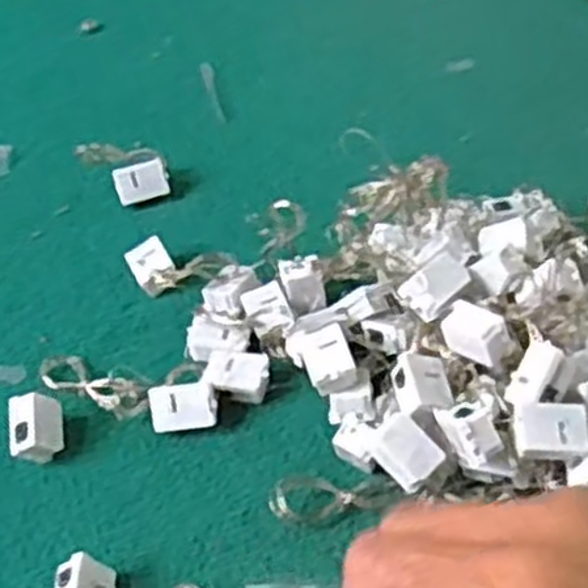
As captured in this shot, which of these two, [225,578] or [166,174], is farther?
[166,174]

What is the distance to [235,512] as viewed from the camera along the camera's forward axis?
0.387 metres

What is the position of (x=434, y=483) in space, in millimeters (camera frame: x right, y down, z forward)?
(54, 74, 371)

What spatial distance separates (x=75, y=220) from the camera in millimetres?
529

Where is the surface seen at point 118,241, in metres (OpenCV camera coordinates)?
(-0.092, -0.027, 0.515)

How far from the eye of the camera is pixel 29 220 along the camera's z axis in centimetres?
53.3

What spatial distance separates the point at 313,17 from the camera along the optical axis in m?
0.657

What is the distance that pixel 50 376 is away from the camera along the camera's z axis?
17.56 inches

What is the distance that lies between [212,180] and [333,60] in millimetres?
133

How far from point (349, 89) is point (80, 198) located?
175 mm

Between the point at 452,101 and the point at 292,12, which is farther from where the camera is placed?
the point at 292,12

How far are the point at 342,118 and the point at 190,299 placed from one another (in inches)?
6.38

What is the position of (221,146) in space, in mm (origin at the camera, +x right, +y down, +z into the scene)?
(-41, -84, 560)

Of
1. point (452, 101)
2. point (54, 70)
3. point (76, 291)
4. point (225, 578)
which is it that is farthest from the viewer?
point (54, 70)

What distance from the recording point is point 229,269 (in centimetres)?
46.0

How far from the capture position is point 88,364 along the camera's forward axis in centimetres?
45.2

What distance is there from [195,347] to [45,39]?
32.1cm

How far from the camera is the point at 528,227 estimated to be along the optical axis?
1.359 feet

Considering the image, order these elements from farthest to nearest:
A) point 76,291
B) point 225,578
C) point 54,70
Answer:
1. point 54,70
2. point 76,291
3. point 225,578

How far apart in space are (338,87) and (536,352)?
0.279 meters

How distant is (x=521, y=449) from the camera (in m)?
0.351

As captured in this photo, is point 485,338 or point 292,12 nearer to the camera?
point 485,338

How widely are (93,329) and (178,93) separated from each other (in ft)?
0.647
